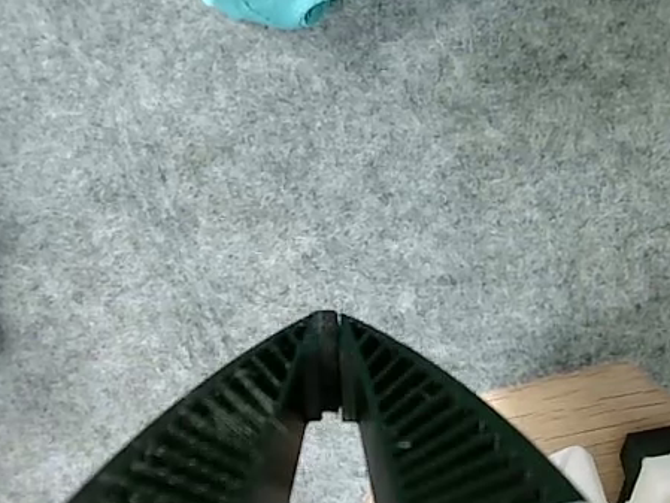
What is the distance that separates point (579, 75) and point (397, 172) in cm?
5.4

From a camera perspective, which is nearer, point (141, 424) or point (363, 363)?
point (363, 363)

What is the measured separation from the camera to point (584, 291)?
0.603 feet

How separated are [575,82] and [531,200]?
3.3 cm

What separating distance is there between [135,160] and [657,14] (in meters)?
0.149

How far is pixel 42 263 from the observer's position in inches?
8.62

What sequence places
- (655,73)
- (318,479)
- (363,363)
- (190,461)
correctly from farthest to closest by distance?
(318,479) → (655,73) → (363,363) → (190,461)

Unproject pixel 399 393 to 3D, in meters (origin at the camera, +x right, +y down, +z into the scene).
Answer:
(0.010, 0.022, 0.109)

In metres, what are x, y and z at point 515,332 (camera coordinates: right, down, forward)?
(0.051, 0.023, 0.189)

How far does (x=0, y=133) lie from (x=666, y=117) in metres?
0.191

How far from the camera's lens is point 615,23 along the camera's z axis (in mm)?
167

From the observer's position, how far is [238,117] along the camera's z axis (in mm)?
193

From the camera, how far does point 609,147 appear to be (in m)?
0.174

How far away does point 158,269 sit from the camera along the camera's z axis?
0.211 metres

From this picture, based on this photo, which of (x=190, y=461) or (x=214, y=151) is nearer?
(x=190, y=461)

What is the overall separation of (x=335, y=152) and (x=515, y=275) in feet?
0.199

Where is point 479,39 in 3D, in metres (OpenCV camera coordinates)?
(0.038, -0.056, 0.175)

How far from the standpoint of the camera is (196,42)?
0.626 feet

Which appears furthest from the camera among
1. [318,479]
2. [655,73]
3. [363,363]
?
[318,479]

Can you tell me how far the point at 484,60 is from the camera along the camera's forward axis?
0.176m

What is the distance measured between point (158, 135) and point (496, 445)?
0.468ft

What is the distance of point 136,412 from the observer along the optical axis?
0.226 meters

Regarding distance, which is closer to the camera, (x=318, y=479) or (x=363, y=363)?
(x=363, y=363)
